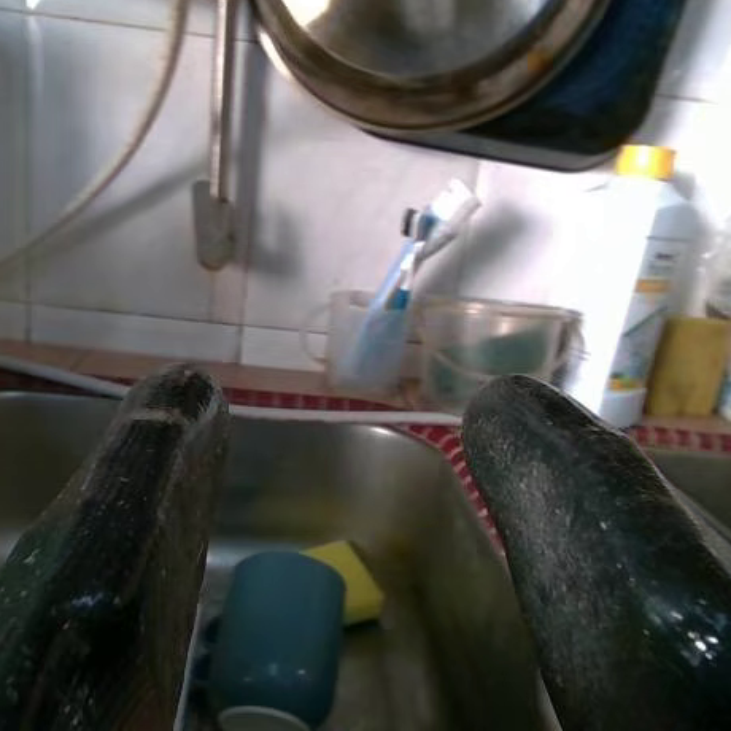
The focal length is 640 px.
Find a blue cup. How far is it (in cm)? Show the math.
Pixel: (278, 641)
Endpoints: (215, 635), (341, 650)
Apparent size = √((341 − 215)² + (650 − 635)²) = 127 px
Physical size ≈ 7.9 cm
Depth = focal length × physical size / apparent size = 640 × 7.9 / 127 = 39.8 cm
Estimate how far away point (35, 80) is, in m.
0.51
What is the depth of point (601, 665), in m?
0.07
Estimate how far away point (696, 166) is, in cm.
55.0
